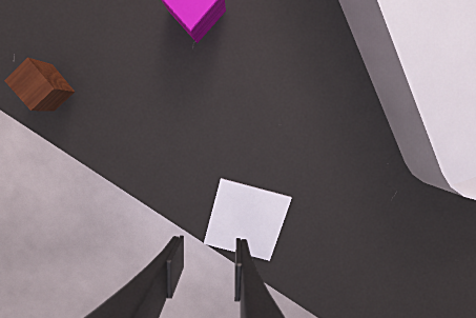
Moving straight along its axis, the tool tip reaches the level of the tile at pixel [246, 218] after 11.2 cm.
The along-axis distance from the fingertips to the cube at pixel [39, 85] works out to 8.5 cm.
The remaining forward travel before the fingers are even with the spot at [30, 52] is 10.9 cm.
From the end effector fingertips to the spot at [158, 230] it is 13.8 cm.
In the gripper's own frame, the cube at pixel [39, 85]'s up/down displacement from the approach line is 8.8 cm up.
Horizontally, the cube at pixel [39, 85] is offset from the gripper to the left.
